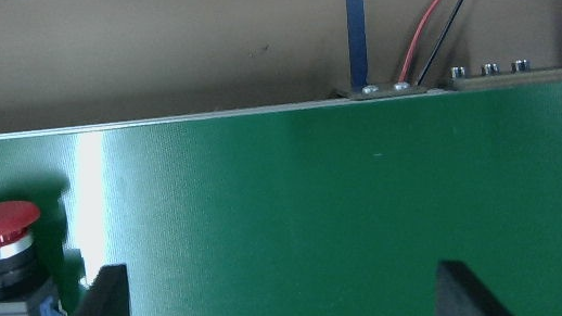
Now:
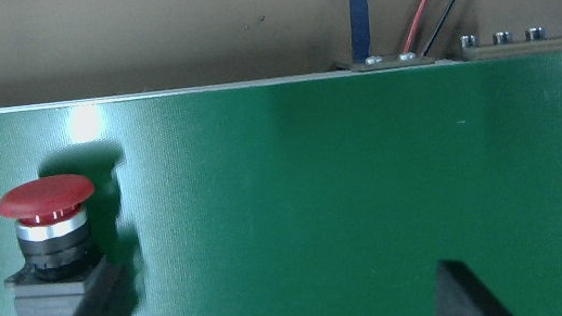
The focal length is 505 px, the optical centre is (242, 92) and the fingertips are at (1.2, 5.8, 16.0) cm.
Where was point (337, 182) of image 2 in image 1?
[339, 200]
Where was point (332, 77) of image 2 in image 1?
[331, 105]
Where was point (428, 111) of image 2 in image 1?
[421, 136]
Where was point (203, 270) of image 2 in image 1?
[201, 280]
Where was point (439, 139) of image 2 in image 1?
[434, 161]
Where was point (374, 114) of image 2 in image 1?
[371, 139]
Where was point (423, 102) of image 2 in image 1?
[417, 128]
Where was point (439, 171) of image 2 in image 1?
[435, 189]
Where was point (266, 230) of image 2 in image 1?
[268, 244]
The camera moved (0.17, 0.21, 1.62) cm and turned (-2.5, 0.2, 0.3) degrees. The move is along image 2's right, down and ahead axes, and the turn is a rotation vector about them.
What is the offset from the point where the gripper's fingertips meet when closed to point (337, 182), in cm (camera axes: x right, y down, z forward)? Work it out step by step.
In image 1: (339, 200)
Lens distortion: small
Corrected for the turn = (339, 200) rotated by (2.5, -0.2, -0.3) degrees = (337, 177)
Parallax in y = 177 - 182 = -5 px, too small to triangulate
Depth by eye ~ 22.6 cm
Right of the camera = (x - centre x) * depth / focal length = (337 - 242) * 22.6 / 505 = 4.3 cm
Down from the camera = (y - centre y) * depth / focal length = (182 - 92) * 22.6 / 505 = 4.0 cm
Offset = (right, down, depth) - fingertips = (4.3, 4.0, 22.6) - (1.2, 5.8, 16.0) = (3.1, -1.8, 6.6) cm
Would the fingertips close on that exact spot? no
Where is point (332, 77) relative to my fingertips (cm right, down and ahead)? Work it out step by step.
In image 1: (331, 105)
Lens distortion: small
Corrected for the turn = (331, 105) rotated by (2.5, -0.2, -0.3) degrees = (329, 82)
Parallax in y = 82 - 77 = 5 px, too small to triangulate
Depth by eye ~ 21.9 cm
Right of the camera = (x - centre x) * depth / focal length = (332 - 242) * 21.9 / 505 = 3.9 cm
Down from the camera = (y - centre y) * depth / focal length = (77 - 92) * 21.9 / 505 = -0.7 cm
Offset = (right, down, depth) - fingertips = (3.9, -0.7, 21.9) - (1.2, 5.8, 16.0) = (2.7, -6.5, 5.9) cm
Would the fingertips close on that exact spot? no
